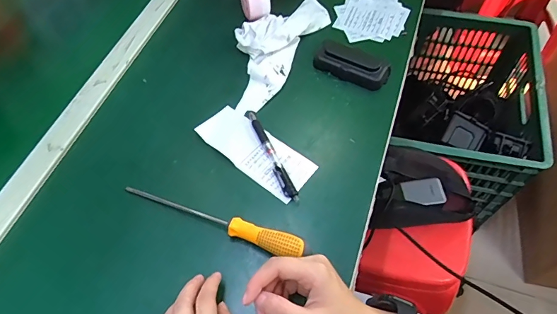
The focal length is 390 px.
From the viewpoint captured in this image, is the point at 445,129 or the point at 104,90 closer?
the point at 104,90

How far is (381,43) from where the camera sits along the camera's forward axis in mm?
604

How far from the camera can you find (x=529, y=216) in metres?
1.03

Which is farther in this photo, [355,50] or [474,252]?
[474,252]

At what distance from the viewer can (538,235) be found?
1036 millimetres

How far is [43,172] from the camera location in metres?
0.50

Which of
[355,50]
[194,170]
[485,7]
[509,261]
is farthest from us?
[485,7]

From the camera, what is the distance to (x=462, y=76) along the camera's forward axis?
1170mm

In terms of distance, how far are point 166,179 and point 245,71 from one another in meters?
0.19

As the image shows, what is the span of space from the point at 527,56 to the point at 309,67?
0.80m

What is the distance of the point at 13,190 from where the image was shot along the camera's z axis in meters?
0.49

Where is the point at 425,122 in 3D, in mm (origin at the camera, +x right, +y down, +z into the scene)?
(339, -79, 913)

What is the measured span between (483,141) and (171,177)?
69.5 centimetres

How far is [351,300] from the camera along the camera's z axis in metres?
0.37

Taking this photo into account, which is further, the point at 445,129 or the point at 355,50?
the point at 445,129

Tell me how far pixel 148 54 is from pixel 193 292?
0.40m

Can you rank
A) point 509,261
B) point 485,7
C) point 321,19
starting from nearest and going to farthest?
point 321,19
point 509,261
point 485,7

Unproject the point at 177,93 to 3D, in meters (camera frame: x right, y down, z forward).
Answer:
(-0.142, -0.089, 0.557)

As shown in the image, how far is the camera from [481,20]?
994 mm

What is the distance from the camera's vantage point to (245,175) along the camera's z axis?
0.50m

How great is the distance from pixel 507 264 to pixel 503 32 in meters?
0.61

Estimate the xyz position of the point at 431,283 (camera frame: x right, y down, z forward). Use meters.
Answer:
(0.264, 0.217, 0.680)

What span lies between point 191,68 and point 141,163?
0.17m
